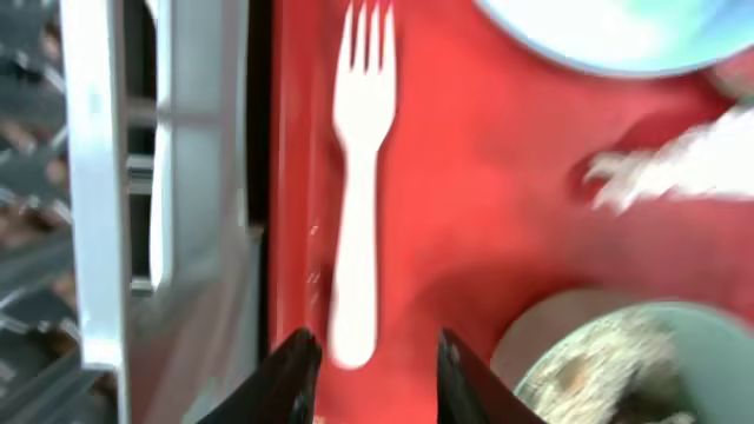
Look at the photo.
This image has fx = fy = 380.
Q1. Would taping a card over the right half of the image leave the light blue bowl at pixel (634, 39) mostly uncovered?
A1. No

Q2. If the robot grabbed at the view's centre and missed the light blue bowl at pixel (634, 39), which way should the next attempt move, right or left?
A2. Right

